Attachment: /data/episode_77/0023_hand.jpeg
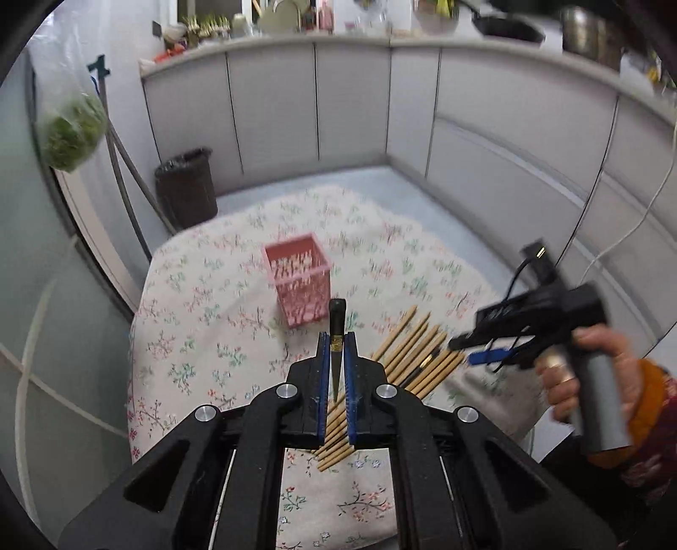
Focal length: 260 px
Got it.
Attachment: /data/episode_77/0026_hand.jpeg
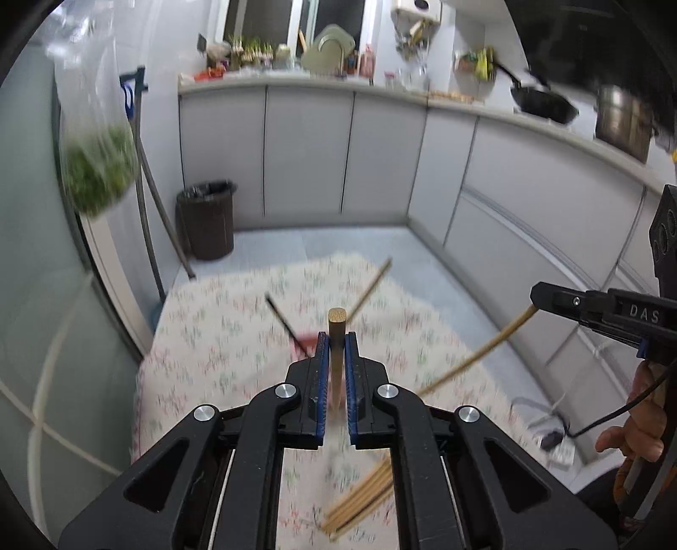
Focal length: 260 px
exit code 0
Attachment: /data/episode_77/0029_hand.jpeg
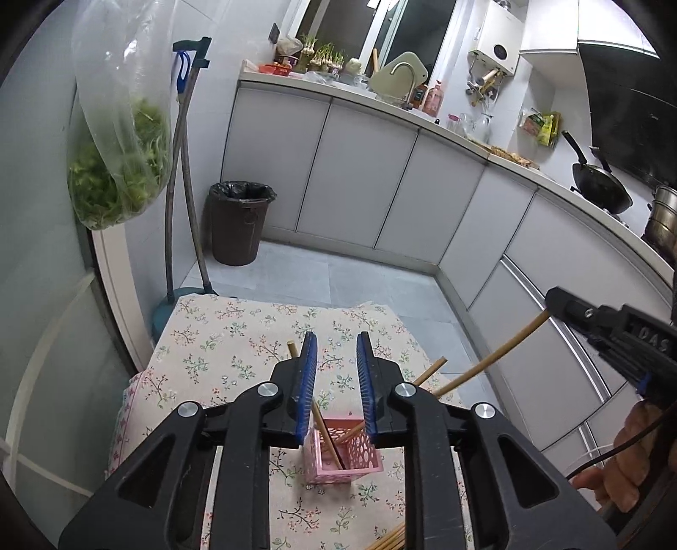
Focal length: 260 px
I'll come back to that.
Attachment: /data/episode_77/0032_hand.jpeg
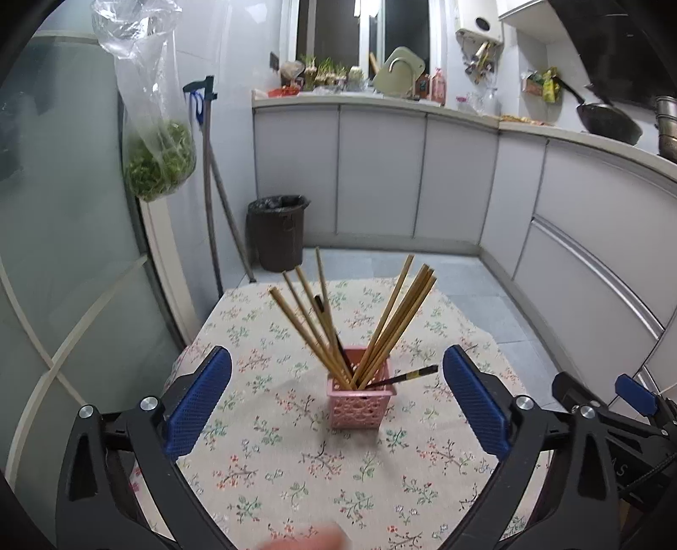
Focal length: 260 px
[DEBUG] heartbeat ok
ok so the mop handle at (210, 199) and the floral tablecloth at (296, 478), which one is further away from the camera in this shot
the mop handle
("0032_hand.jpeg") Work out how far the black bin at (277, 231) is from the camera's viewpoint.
1062 millimetres
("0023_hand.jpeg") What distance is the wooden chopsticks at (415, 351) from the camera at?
331 millimetres
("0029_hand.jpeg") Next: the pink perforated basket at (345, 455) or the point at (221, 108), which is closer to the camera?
the pink perforated basket at (345, 455)
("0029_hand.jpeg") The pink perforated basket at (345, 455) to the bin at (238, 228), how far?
862 millimetres
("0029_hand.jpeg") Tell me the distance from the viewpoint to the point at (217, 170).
975 millimetres
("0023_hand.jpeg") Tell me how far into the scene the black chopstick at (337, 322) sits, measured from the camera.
122 millimetres
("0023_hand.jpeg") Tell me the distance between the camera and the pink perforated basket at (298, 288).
312 millimetres
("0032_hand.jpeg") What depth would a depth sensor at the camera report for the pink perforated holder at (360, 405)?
283 millimetres
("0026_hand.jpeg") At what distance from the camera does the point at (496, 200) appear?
821 millimetres
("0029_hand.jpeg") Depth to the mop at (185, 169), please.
491 millimetres
